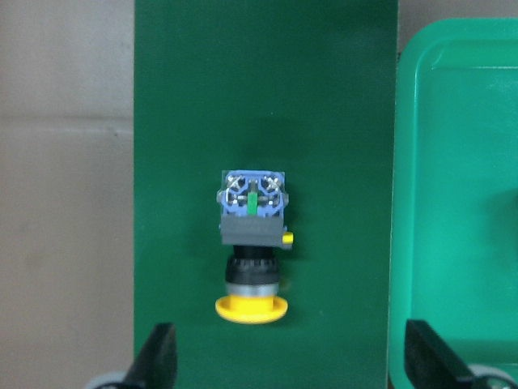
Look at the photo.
Prompt: Between saying the green tray at pixel column 454, row 271 is on the photo's right and saying it is on the photo's left, which is accurate, the first or the second?
[A] the first [B] the second
Response: [A]

Prompt: If only the left half of the picture were kept, would the part of the green tray at pixel column 454, row 271 be cropped out?
[A] yes [B] no
Response: [A]

